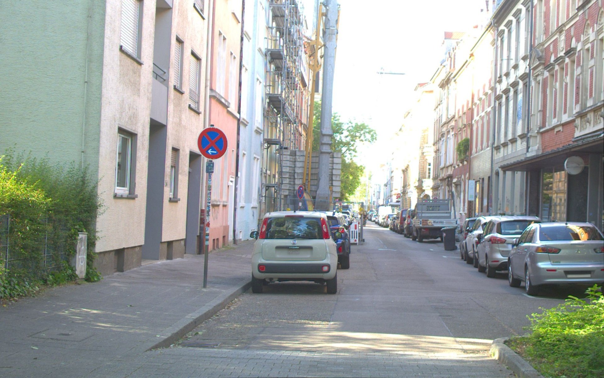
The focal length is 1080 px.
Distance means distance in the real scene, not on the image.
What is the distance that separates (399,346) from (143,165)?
10901 millimetres

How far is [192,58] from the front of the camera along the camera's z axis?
28.0 meters

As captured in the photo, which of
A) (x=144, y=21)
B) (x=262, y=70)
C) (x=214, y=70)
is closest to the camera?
(x=144, y=21)

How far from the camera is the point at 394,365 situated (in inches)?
427

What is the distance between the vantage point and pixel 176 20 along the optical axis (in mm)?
25961

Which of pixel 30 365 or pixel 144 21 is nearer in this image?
pixel 30 365

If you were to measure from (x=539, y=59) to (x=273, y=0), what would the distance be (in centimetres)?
1206

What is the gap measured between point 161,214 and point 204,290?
753 centimetres

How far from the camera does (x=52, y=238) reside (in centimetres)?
1616

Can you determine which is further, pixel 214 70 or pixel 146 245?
pixel 214 70

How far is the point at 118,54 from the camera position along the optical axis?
19.5 m

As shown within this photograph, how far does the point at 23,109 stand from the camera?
19100 millimetres

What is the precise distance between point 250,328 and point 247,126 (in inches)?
1056

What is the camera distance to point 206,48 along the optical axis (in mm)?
30222

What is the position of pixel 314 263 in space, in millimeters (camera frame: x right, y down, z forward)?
(266, 1423, 19791)

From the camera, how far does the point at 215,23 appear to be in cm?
3200

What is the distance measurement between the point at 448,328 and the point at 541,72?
33688 millimetres

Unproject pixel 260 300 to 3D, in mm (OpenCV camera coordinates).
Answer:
(-681, 1998, 18864)

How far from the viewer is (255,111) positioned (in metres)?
44.0

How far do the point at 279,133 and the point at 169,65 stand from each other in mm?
31875

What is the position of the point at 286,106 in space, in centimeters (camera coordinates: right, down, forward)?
(-68, -390, 5409)

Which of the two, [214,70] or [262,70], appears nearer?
[214,70]

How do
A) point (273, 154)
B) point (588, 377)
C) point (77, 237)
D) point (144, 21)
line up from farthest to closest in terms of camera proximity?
point (273, 154), point (144, 21), point (77, 237), point (588, 377)
